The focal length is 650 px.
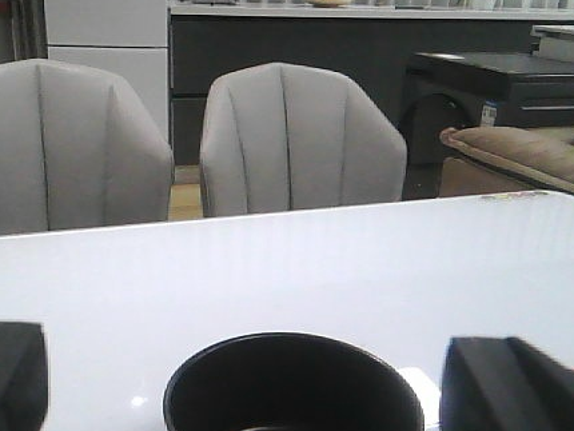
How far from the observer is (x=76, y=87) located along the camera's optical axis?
133.5cm

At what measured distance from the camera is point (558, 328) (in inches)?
28.89

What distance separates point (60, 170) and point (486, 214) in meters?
0.832

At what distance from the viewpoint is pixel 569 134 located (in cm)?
206.6

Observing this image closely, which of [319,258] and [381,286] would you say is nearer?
[381,286]

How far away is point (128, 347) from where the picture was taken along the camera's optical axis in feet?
2.092

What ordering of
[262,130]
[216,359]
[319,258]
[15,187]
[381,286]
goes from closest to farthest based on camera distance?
[216,359] → [381,286] → [319,258] → [15,187] → [262,130]

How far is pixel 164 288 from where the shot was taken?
76.2 centimetres

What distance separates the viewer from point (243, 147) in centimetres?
141.8

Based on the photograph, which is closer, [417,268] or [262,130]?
[417,268]

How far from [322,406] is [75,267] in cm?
42.1

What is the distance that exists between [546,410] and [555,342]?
67.2 centimetres

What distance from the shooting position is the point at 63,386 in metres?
0.571

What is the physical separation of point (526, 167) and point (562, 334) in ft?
3.692

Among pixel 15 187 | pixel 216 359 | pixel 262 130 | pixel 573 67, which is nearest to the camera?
pixel 216 359

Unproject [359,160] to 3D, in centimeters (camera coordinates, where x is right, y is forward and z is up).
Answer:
(16.3, 148.1, 12.3)

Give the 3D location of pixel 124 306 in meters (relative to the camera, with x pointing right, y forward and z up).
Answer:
(-0.180, 0.719, -0.101)

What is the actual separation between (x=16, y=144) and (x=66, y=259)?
1.858 ft

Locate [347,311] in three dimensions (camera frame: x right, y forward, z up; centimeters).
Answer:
(6.8, 74.0, -10.8)

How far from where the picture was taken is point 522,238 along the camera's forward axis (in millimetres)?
990

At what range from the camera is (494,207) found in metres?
1.117

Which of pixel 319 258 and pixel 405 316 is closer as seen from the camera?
pixel 405 316

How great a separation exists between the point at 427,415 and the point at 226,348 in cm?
19.3
